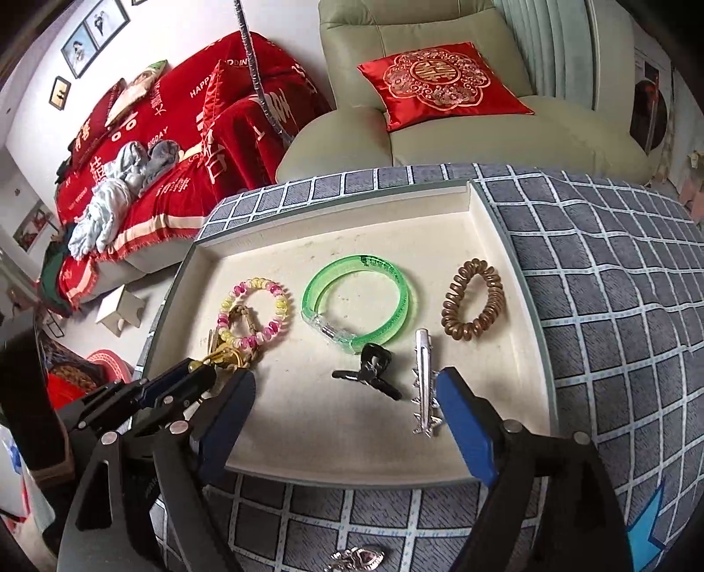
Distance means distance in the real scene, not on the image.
how far is it the spot at x=163, y=357 to the spot at x=254, y=162
Use a full sentence.
Between the spot at x=163, y=357 and the spot at x=254, y=162, the distance is 64.4 cm.
Need depth of the spot at x=298, y=148 from the camera. Use a full sentence.
The estimated depth of the spot at x=298, y=148 from the camera is 54.1 cm.
Can you tell me whether the spot at x=119, y=244 or the spot at x=129, y=397 is closer to the camera? Use a full sentence.
Comparing the spot at x=119, y=244 with the spot at x=129, y=397, the nearer to the camera is the spot at x=129, y=397.
Estimate the distance that separates the spot at x=229, y=249 and the spot at x=129, y=397. Use a full sentence.
The distance separating the spot at x=229, y=249 and the spot at x=129, y=397 is roughly 18.4 cm.
Which is further off, the spot at x=229, y=401 or the spot at x=254, y=162? Use a full sentence.
Between the spot at x=229, y=401 and the spot at x=254, y=162, the more distant from the lens is the spot at x=254, y=162.
Which object, the spot at x=163, y=357 or the spot at x=229, y=249, has more distance to the camera? Use a full sentence.
Of the spot at x=163, y=357 and the spot at x=229, y=249, the camera is farther from the spot at x=229, y=249.
